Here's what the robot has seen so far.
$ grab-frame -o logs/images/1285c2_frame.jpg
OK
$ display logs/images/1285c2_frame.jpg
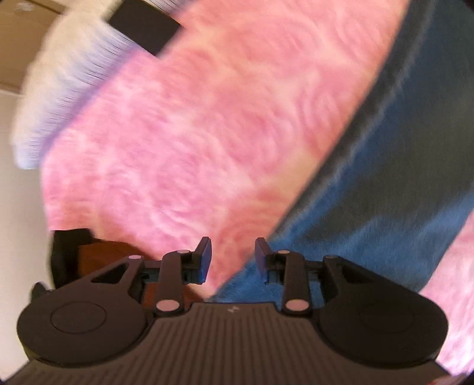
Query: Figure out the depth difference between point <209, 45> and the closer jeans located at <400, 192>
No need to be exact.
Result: 0.11 m
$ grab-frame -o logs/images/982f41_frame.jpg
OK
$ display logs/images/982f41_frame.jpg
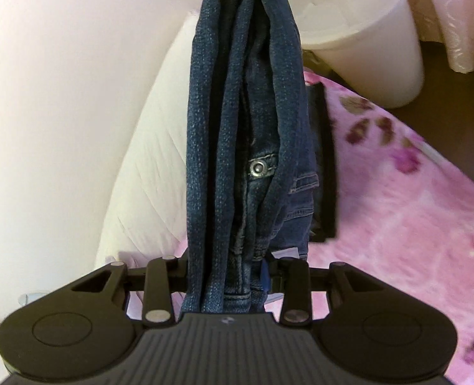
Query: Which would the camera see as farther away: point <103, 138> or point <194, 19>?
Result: point <103, 138>
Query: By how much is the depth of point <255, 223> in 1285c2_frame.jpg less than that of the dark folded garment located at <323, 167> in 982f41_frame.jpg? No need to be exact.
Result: 0.21 m
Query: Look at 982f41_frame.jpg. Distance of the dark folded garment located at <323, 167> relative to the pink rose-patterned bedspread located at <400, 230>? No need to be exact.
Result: 0.19 m
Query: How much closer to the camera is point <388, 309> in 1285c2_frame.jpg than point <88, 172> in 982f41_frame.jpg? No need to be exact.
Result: 0.71 m
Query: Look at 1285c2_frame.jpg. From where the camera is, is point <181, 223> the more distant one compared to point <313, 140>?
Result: yes
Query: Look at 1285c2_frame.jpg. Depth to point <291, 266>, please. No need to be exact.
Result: 0.09 m
